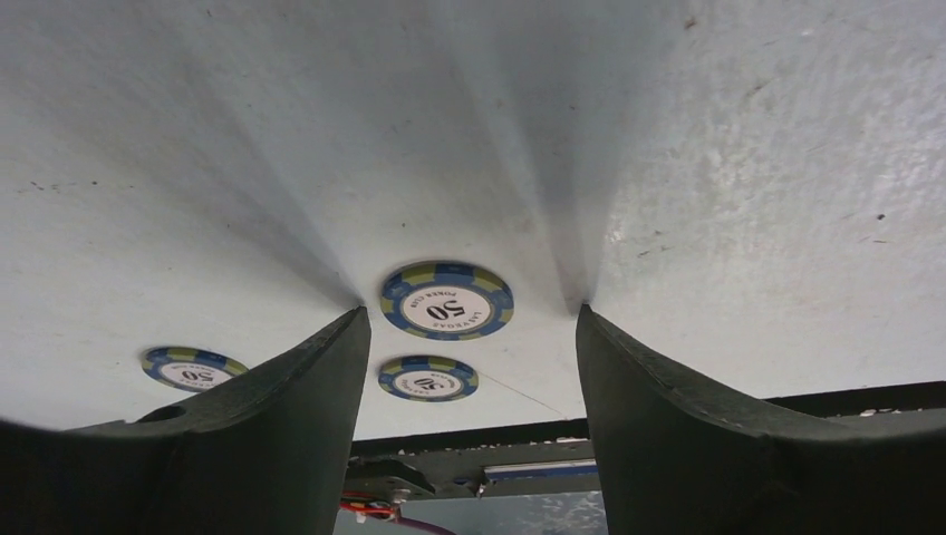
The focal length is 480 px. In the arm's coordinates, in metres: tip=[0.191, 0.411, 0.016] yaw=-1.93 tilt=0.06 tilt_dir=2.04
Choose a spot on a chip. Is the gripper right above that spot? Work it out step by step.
Chip: pixel (444, 298)
Where the gripper would land: (472, 318)
Offset right in the picture ≈ -0.009 m
Offset up in the picture ≈ 0.012 m
Picture right, in the arm's axes = (cos(yaw), sin(yaw)) = (cos(-1.93), sin(-1.93)) = (-0.352, -0.936)
Picture up, in the arm's axes = (-sin(yaw), cos(yaw)) = (0.936, -0.352)
Move = offset right × picture right + offset up × picture up = -0.009 × (-0.352, -0.936) + 0.012 × (0.936, -0.352) = (0.014, 0.004) m
Target = tip + move = (0.191, 0.411) + (0.014, 0.004) = (0.205, 0.415) m
Length of the move = √(0.014² + 0.004²) = 0.015 m
Lined up (within 0.02 m)? 0.015 < 0.02, so yes
